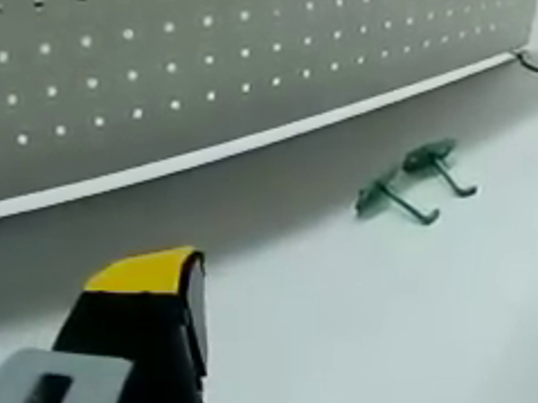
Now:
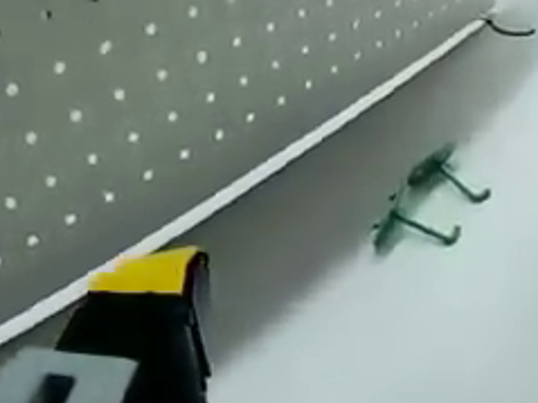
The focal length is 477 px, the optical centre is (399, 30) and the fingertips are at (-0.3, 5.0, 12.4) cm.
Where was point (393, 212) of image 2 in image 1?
[379, 184]
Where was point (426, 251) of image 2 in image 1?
[406, 224]
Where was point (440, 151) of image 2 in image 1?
[437, 144]
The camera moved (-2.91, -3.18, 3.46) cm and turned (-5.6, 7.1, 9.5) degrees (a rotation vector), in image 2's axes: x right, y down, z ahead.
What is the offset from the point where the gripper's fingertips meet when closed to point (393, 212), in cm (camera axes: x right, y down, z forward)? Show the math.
In image 1: (379, 184)
Lens distortion: small
Corrected for the turn = (379, 184) rotated by (5.6, -7.1, -9.5) degrees = (342, 141)
Parallax in y = 141 - 212 = -71 px
Pixels from centre = 141 - 30 = 111 px
Depth = (focal length × move down - pixels from centre × move ahead) / parallax = (477 × (-3.18) - 111 × 3.46) / (-71) = (-1516.86 - 384.06) / (-71) = -1900.92 / (-71) = 26.8 cm
Right of the camera ≈ -0.3 cm
Down from the camera ≈ 10.8 cm
Offset = (right, down, depth) - fingertips = (-0.3, 10.8, 26.8) - (-0.3, 5.0, 12.4) = (0.0, 5.8, 14.4) cm
Between the fingers? no
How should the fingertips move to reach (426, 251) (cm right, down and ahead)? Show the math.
In image 1: (406, 224)
Lens distortion: noticeable, but triangulation still works here
Corrected for the turn = (406, 224) rotated by (5.6, -7.1, -9.5) degrees = (375, 173)
Parallax in y = 173 - 251 = -78 px
Pixels from centre = 173 - 30 = 143 px
Depth = (focal length × move down - pixels from centre × move ahead) / parallax = (477 × (-3.18) - 143 × 3.46) / (-78) = (-1516.86 - 494.78) / (-78) = -2011.64 / (-78) = 25.8 cm
Right of the camera ≈ 1.6 cm
Down from the camera ≈ 12.9 cm
Offset = (right, down, depth) - fingertips = (1.6, 12.9, 25.8) - (-0.3, 5.0, 12.4) = (1.9, 7.9, 13.4) cm
Between the fingers? no
